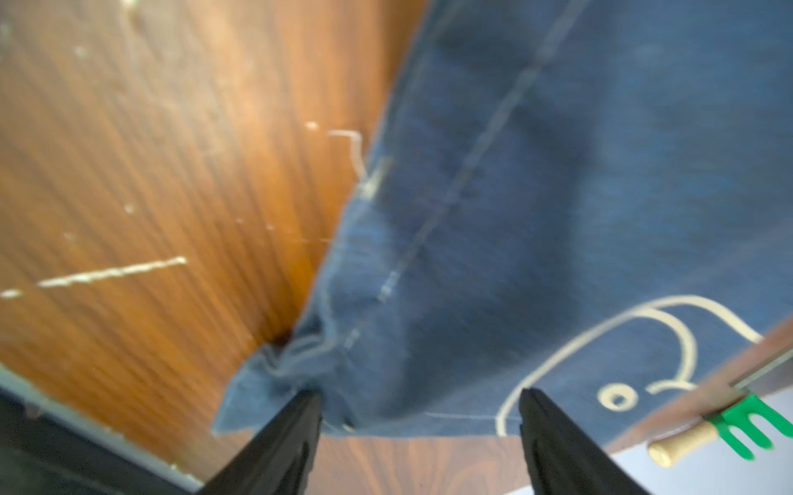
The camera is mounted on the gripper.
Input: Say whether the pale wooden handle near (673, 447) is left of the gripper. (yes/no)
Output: No
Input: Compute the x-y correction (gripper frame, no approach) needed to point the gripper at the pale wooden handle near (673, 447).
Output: 29.2 centimeters to the right / 23.3 centimeters down
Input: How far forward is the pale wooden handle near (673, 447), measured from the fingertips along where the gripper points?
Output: Around 12.2 centimeters
